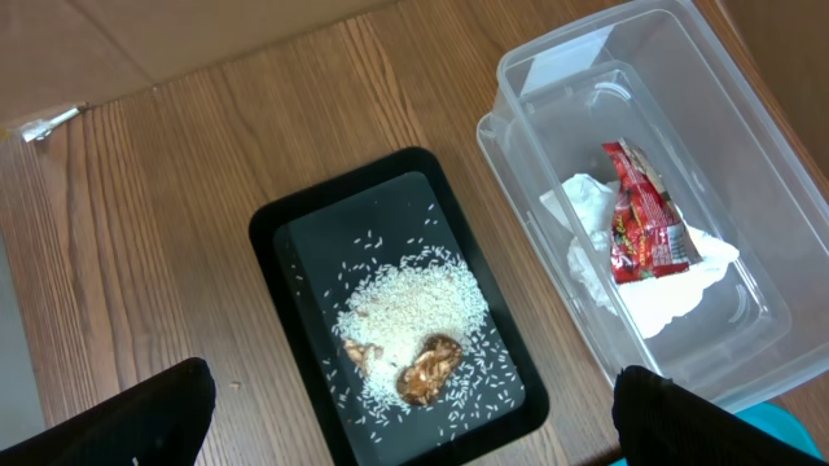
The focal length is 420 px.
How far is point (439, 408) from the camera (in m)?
0.39
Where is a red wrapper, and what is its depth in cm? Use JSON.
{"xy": [652, 246], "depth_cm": 36.0}
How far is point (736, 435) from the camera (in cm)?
6.3
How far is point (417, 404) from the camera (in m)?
0.38
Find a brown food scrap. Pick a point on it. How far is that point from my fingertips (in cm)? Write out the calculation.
Where the fingertips would meet: pixel (412, 383), depth ≈ 9.5 cm
Brown food scrap: pixel (424, 377), depth ≈ 38.1 cm
Forward = object depth - fingertip depth = 38.1 - 9.5 = 28.6 cm
Right of the fingertips ≈ 0.8 cm
Down from the fingertips ≈ 9.5 cm
Straight-line distance = sqrt(forward^2 + right^2 + down^2) = sqrt(28.6^2 + 0.8^2 + 9.5^2) = 30.1 cm
